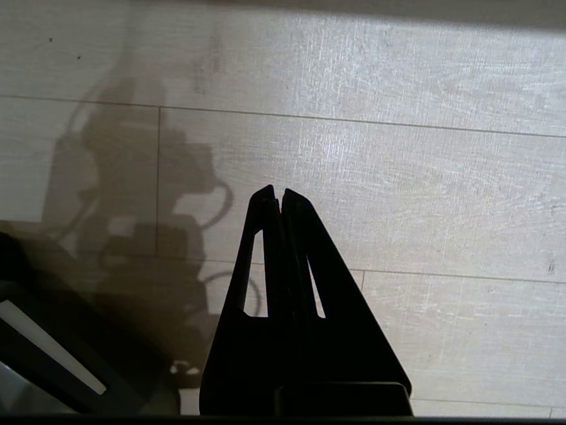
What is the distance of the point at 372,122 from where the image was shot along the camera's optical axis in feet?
1.593

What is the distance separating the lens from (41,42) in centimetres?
43.0

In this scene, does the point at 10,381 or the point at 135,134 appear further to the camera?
the point at 135,134

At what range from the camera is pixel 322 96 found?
47.3 centimetres

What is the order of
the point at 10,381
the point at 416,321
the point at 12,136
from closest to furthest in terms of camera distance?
the point at 10,381 < the point at 12,136 < the point at 416,321

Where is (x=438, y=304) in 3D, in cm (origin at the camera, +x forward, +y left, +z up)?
(54.5, -21.4, -12.7)

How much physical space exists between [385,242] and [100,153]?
1.274 feet

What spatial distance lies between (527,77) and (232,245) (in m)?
0.423

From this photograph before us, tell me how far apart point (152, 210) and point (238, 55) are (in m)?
0.222

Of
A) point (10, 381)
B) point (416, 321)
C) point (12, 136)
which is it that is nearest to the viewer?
point (10, 381)

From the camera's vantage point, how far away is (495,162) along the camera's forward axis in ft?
1.673

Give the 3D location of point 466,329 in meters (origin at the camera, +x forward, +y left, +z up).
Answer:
(0.558, -0.257, -0.164)

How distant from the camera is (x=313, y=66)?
46.6 cm

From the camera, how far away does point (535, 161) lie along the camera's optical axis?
0.515 m

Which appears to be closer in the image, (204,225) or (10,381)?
(10,381)

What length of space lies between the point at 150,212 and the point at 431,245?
1.234ft

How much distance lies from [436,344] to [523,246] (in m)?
0.178

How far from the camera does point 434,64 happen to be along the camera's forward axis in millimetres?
477

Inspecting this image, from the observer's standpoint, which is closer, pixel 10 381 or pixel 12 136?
pixel 10 381

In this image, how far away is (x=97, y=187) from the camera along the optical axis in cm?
47.2

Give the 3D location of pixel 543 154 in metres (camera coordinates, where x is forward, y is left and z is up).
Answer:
(0.515, -0.333, 0.074)

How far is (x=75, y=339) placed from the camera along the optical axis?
328mm

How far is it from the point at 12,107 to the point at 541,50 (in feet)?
2.139
